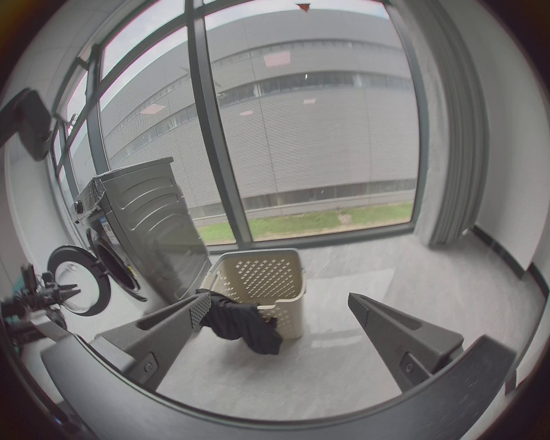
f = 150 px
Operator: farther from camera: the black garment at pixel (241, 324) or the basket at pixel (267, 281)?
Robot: The basket.
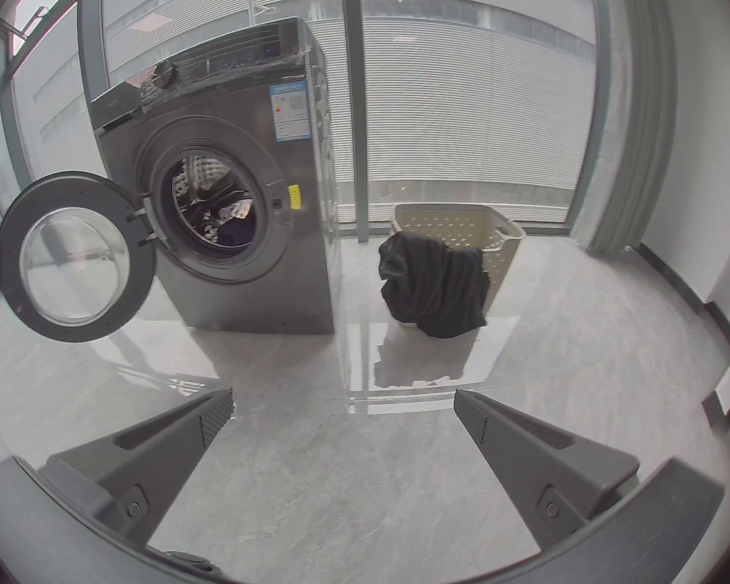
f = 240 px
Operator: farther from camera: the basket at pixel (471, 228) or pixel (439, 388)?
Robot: The basket at pixel (471, 228).
